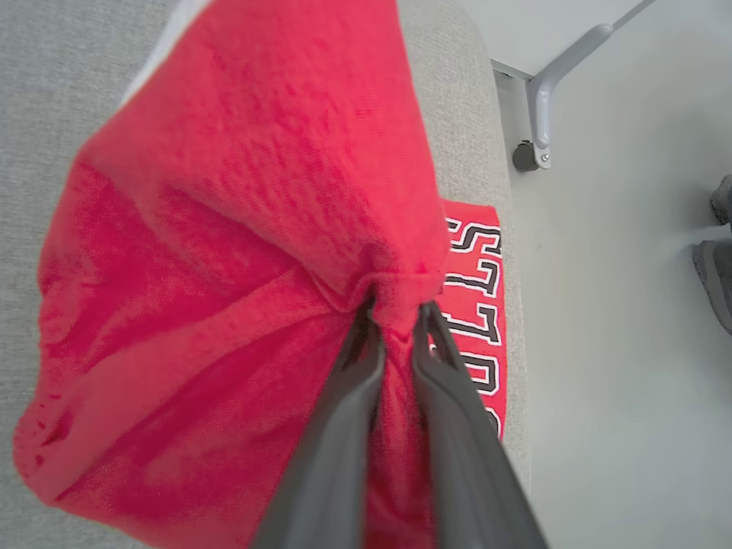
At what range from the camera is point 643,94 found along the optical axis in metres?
1.204

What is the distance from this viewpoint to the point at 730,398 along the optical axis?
1.040 m

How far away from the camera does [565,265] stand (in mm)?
912

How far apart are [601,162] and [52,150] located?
3.839ft

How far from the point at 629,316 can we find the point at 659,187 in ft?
1.448

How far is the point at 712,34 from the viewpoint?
1409mm

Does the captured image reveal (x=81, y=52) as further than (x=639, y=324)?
No

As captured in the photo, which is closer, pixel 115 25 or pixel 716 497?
pixel 115 25

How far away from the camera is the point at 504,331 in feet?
0.883

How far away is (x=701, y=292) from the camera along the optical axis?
3.580ft

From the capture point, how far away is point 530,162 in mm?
899

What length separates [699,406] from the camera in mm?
980

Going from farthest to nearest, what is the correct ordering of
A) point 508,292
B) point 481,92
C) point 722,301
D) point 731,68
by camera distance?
1. point 731,68
2. point 722,301
3. point 481,92
4. point 508,292

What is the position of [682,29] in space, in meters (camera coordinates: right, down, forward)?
(1.115, -0.865, 1.359)

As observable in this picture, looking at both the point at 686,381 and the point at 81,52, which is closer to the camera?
the point at 81,52

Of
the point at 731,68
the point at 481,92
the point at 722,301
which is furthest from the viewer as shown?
the point at 731,68

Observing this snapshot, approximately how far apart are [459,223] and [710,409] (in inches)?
45.58

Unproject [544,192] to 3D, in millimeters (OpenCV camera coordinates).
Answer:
(415, -190, 937)

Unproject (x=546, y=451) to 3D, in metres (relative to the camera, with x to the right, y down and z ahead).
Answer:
(0.351, 0.344, 0.779)

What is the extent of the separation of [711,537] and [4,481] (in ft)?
4.388

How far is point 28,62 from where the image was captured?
0.632 feet

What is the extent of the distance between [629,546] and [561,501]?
0.708ft

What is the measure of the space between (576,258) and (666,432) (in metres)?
0.460
